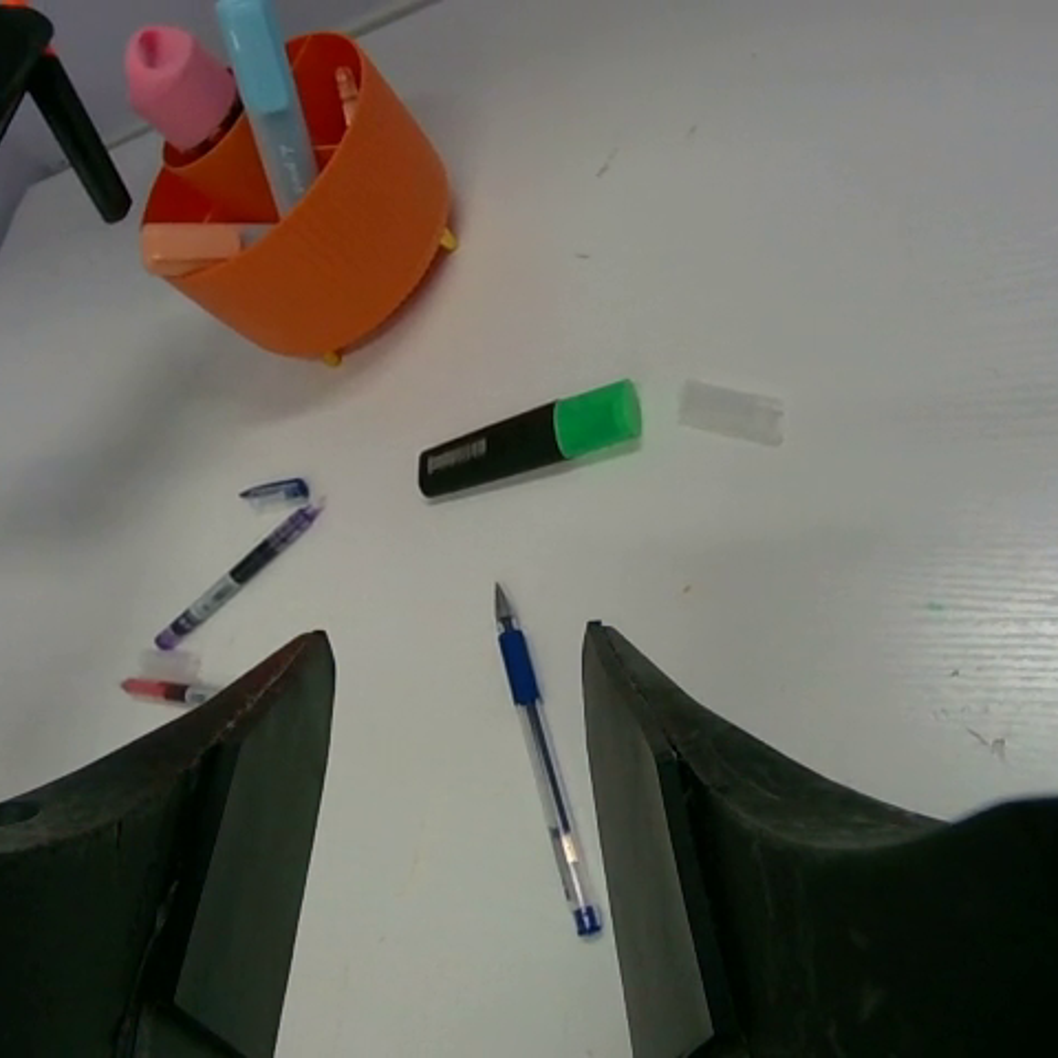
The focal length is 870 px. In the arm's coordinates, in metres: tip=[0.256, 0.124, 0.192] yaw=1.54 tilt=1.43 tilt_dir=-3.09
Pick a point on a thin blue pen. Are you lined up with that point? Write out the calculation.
Thin blue pen: at (298, 519)
Where the gripper would land, going straight down: (756, 826)
Offset right in the image: about -0.199 m
Offset up in the image: about 0.171 m
Image right, in the arm's axes = (cos(yaw), sin(yaw)) = (cos(1.54), sin(1.54)) = (0.031, 1.000)
Image up, in the arm's axes = (-sin(yaw), cos(yaw)) = (-1.000, 0.031)
Move = offset right * image right + offset up * image up = -0.199 * (0.031, 1.000) + 0.171 * (-1.000, 0.031) = (-0.177, -0.194) m
Target = tip + move = (0.256, 0.124) + (-0.177, -0.194) = (0.079, -0.070) m
Distance to move = sqrt((-0.177)^2 + (-0.194)^2) = 0.263 m
Lined up (within 0.02 m)? 0.263 >= 0.02, so no
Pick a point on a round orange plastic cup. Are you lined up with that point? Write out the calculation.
Round orange plastic cup: at (333, 270)
Where the gripper would land, going straight down: (756, 826)
Offset right in the image: about -0.136 m
Offset up in the image: about 0.258 m
Image right, in the arm's axes = (cos(yaw), sin(yaw)) = (cos(1.54), sin(1.54)) = (0.031, 1.000)
Image up, in the arm's axes = (-sin(yaw), cos(yaw)) = (-1.000, 0.031)
Move = offset right * image right + offset up * image up = -0.136 * (0.031, 1.000) + 0.258 * (-1.000, 0.031) = (-0.262, -0.128) m
Target = tip + move = (0.256, 0.124) + (-0.262, -0.128) = (-0.006, -0.004) m
Distance to move = sqrt((-0.262)^2 + (-0.128)^2) = 0.292 m
Lined up (within 0.02 m)? 0.292 >= 0.02, so no
